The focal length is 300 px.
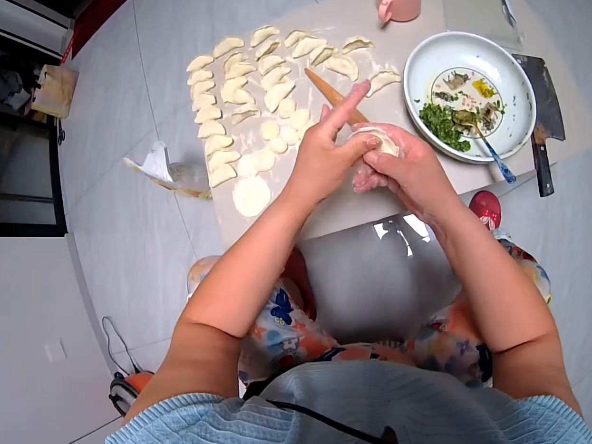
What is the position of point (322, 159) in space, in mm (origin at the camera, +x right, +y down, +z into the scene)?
(28, -66, 301)

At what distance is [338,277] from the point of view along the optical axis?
33.99 inches

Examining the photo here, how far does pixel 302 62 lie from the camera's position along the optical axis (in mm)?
521

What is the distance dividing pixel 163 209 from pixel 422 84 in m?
0.953

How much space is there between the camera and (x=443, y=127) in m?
0.428

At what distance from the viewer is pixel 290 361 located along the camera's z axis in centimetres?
45.4

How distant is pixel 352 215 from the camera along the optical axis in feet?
1.621

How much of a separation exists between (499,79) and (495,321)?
430 millimetres

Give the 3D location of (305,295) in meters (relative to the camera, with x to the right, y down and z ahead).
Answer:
(0.027, 0.207, 0.807)

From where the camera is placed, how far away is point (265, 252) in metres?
0.326

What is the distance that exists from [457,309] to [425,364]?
113 mm

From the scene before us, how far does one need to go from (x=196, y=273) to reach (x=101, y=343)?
130.2 centimetres

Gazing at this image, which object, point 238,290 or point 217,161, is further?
point 217,161

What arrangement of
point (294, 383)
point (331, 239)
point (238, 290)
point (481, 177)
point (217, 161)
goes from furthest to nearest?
1. point (331, 239)
2. point (217, 161)
3. point (481, 177)
4. point (238, 290)
5. point (294, 383)

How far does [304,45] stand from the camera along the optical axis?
0.509m

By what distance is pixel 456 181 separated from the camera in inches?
16.74

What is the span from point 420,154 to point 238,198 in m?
0.361

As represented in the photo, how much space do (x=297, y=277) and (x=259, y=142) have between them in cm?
41.5

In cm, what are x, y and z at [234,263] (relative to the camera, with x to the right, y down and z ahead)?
(-7.2, 4.8, 33.5)

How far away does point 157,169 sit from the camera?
700mm

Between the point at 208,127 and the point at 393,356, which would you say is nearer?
the point at 393,356

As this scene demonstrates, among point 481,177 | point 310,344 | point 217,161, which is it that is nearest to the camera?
point 481,177

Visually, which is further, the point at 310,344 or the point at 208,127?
the point at 208,127
